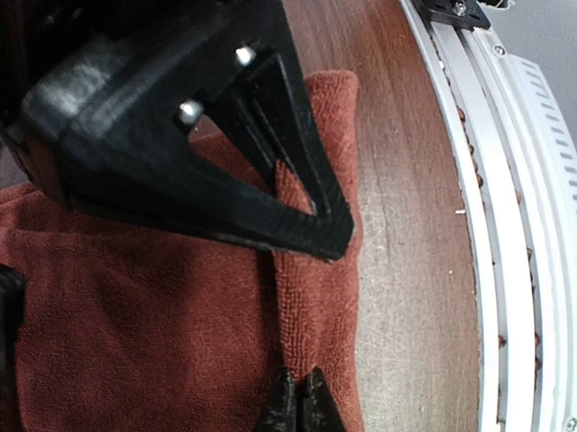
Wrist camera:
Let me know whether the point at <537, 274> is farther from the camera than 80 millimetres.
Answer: yes
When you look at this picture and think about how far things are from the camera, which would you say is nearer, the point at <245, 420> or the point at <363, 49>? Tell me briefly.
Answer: The point at <245, 420> is closer to the camera.
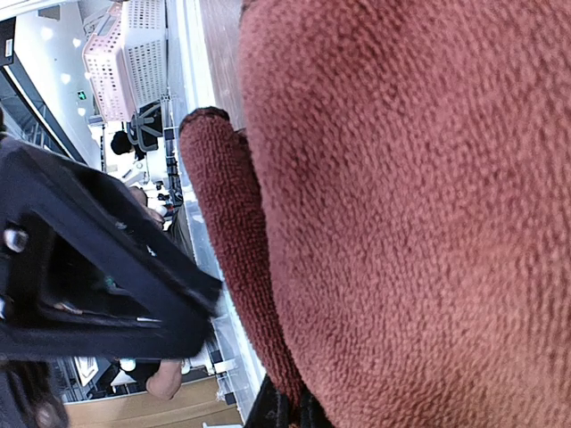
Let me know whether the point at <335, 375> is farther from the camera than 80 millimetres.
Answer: no
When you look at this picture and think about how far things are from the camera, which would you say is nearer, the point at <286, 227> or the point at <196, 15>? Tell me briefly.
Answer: The point at <286, 227> is closer to the camera.
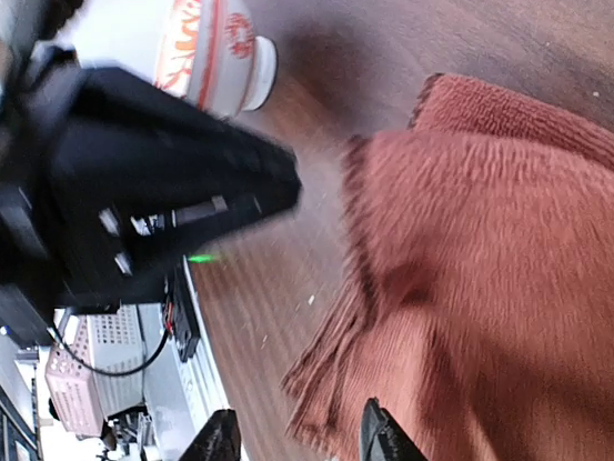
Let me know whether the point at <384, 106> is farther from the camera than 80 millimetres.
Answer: yes
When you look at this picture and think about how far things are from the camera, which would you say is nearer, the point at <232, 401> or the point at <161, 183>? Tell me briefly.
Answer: The point at <161, 183> is closer to the camera.
